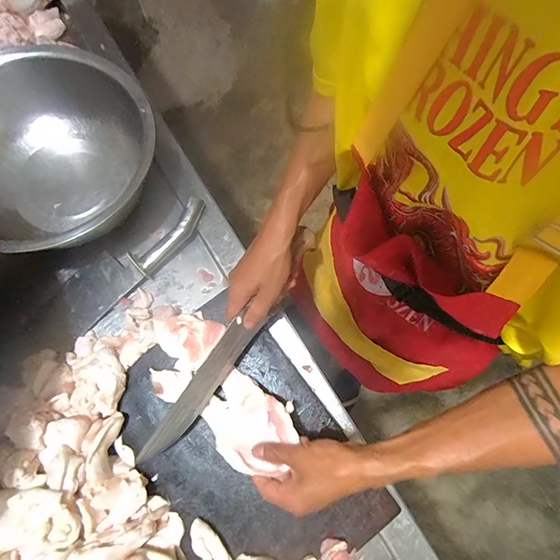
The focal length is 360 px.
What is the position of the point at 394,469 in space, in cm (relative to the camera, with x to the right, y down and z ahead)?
(11.1, 18.4, 35.0)

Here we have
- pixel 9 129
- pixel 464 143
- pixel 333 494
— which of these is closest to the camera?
pixel 464 143

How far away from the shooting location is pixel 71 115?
2.049 ft

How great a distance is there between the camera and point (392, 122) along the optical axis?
0.842ft

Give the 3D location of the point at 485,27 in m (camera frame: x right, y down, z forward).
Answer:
(0.107, -0.132, 0.190)

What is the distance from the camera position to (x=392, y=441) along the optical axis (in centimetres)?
36.6

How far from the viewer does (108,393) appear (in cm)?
47.2

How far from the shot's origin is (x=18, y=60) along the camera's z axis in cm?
55.3

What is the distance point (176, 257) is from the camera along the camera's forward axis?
599 millimetres

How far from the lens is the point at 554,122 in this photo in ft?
0.602

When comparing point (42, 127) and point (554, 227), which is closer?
point (554, 227)

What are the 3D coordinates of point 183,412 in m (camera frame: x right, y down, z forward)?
(-0.122, 0.167, 0.449)

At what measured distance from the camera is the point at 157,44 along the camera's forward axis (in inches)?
73.00

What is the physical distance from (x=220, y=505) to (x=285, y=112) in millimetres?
1711

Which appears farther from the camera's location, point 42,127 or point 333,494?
point 42,127

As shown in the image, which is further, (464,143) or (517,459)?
(517,459)

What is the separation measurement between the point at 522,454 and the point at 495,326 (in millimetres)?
119

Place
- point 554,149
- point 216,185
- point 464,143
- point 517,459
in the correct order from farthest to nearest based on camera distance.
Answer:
point 216,185 → point 517,459 → point 464,143 → point 554,149

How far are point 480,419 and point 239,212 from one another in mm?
1409

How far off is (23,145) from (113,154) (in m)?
0.141

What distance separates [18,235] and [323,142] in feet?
1.629

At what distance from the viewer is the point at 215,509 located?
46.2 centimetres

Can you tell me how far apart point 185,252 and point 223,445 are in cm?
31.0
